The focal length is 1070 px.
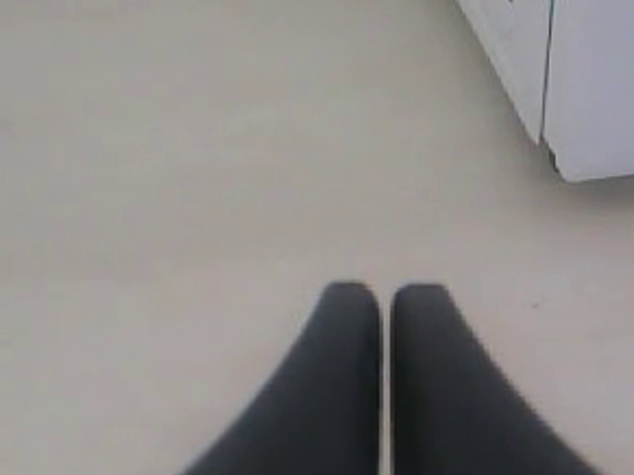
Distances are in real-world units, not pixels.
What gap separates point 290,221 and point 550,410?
139mm

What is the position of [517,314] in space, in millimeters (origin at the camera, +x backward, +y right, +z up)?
(-393, 73, -28)

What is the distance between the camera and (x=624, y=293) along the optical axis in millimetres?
395

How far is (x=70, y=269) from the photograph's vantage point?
430 millimetres

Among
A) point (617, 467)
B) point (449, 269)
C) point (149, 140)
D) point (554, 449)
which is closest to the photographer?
point (554, 449)

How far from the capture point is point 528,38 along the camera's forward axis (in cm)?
44.7

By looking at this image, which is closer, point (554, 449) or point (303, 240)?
point (554, 449)

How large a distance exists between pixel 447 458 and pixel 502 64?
17.22 inches

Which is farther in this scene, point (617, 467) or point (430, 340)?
point (617, 467)

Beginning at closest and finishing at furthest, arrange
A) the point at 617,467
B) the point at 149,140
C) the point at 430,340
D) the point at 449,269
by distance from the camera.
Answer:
the point at 430,340
the point at 617,467
the point at 449,269
the point at 149,140

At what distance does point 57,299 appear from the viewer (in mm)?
417

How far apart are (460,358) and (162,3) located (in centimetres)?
53.7

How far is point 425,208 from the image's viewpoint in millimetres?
445

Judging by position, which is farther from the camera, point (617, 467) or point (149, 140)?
point (149, 140)

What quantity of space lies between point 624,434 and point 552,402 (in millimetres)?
25

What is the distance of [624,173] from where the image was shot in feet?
1.39

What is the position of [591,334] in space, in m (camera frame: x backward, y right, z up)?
(-0.384, 0.098, -0.035)

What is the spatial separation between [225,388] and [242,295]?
1.81 inches

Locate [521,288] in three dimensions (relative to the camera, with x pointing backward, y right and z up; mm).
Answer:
(-404, 77, -19)

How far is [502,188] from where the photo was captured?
0.45 metres

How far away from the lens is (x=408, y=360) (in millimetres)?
96

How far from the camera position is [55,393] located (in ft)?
1.25

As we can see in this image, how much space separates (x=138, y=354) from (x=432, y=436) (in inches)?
12.52
